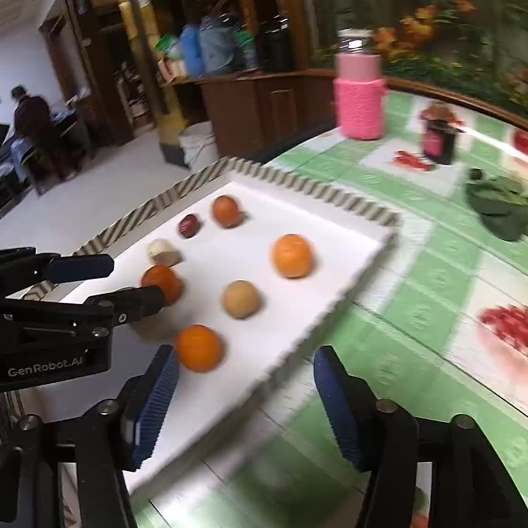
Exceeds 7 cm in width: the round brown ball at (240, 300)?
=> no
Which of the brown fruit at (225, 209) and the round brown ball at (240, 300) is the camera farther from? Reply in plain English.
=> The brown fruit is further away.
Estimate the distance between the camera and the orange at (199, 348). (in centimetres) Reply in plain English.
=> Approximately 17.6 cm.
